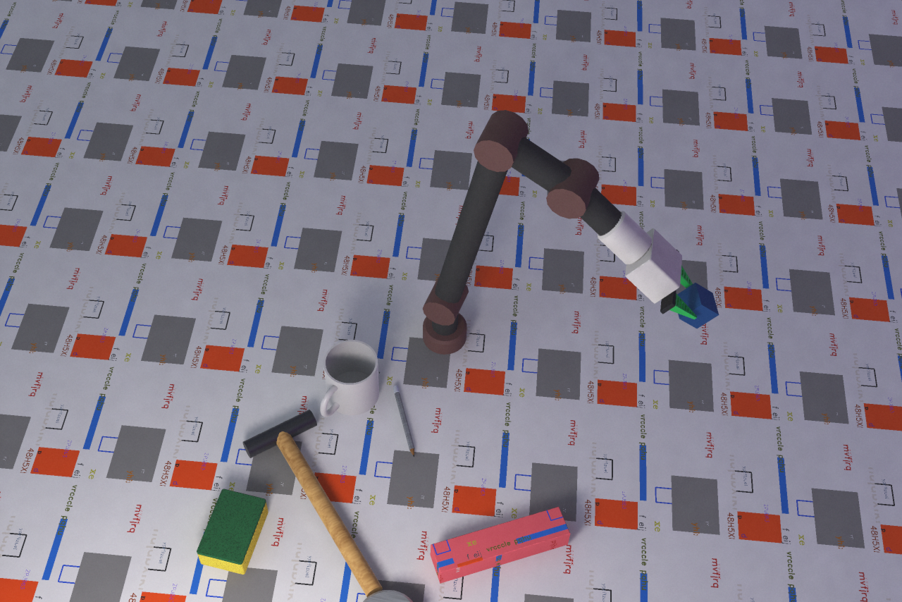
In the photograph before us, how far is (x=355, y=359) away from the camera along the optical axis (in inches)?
71.82

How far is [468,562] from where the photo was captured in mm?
1630

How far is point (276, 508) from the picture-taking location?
1712mm

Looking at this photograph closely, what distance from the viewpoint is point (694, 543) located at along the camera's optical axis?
1695 millimetres

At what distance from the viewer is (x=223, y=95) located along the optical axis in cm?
221.3

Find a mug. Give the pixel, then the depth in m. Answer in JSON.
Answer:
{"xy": [350, 369], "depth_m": 1.846}

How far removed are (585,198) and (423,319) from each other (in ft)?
1.62

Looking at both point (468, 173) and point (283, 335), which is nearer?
point (283, 335)

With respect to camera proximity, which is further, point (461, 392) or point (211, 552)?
point (461, 392)

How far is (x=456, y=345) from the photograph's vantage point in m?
1.86

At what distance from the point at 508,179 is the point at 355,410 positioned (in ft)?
1.80

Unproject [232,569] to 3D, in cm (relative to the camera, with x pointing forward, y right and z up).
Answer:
(164.3, -30.3, -37.3)

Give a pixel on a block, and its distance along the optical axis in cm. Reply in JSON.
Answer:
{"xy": [698, 305], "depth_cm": 157.3}

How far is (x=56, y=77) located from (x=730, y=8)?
133.1cm

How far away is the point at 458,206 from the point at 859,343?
0.70 meters

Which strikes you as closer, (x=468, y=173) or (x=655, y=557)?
(x=655, y=557)

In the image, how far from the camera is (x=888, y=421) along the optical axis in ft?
5.98

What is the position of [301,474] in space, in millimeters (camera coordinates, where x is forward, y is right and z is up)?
(1719, -217, -251)

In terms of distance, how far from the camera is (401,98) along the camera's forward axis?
222.0 centimetres
